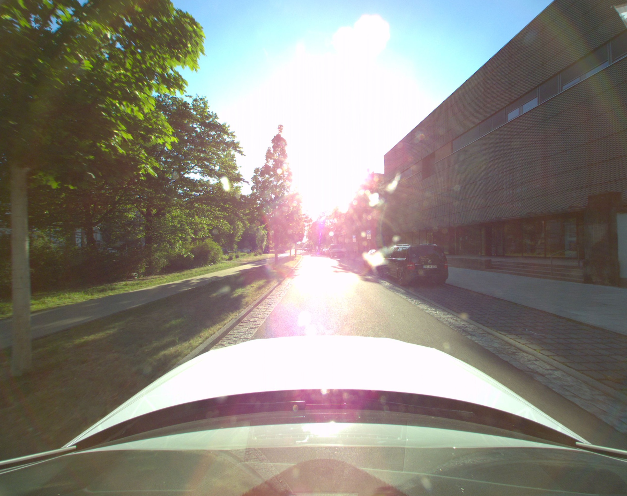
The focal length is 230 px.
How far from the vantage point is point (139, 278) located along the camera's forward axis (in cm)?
1126

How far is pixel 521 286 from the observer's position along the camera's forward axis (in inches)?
338

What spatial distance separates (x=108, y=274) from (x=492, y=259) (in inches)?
796

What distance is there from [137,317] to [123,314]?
2.24ft

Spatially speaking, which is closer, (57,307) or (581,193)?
(57,307)

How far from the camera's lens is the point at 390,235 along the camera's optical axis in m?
35.0

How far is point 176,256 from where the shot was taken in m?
14.2

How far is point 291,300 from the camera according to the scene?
769 centimetres

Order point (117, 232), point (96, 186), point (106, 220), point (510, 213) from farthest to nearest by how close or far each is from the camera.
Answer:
point (510, 213)
point (117, 232)
point (106, 220)
point (96, 186)

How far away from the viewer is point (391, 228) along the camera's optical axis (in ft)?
113

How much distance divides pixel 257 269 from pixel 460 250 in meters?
18.7

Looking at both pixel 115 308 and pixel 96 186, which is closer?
pixel 96 186

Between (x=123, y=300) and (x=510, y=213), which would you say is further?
(x=510, y=213)

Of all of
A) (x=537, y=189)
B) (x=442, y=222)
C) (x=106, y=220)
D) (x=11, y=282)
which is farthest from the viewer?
(x=442, y=222)

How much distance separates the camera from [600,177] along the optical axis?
1159cm

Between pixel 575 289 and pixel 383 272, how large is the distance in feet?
21.7

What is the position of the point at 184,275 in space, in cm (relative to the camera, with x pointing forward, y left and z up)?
(1389, 790, -170)

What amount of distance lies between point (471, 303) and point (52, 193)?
8.85m

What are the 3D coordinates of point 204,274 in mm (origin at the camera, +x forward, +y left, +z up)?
(14790, 7145, -1724)

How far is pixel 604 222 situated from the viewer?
776cm

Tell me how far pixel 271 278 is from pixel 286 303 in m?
5.27

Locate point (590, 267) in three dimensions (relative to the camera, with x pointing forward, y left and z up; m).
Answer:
(8.17, -9.48, -0.71)

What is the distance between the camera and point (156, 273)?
12.2 m
